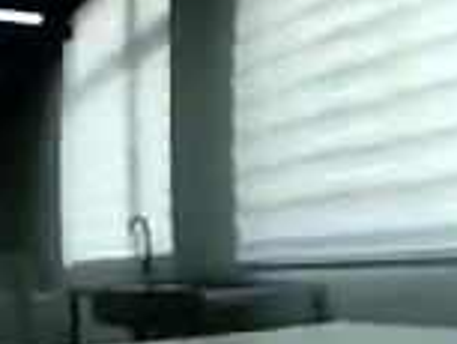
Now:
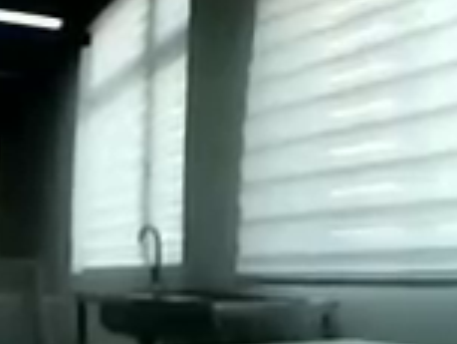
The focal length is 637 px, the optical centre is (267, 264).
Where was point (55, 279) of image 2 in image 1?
[46, 275]
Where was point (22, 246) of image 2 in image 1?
[13, 243]
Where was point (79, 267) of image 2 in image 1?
[70, 261]
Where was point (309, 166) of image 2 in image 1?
[298, 150]
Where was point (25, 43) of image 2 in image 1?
[7, 40]
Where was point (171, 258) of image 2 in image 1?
[161, 248]
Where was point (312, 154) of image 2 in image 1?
[300, 138]
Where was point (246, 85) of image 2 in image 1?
[231, 71]
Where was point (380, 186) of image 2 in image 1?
[367, 167]
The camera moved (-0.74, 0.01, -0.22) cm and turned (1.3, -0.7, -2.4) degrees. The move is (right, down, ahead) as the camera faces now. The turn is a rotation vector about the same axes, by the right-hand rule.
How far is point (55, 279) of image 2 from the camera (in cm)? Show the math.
Match in image 1: (46, 275)
Lens distortion: too large to triangulate
Depth by eye ≈ 427.2 cm
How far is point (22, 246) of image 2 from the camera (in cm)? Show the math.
Match in image 1: (13, 243)
Lens distortion: too large to triangulate
Depth by eye ≈ 489.5 cm
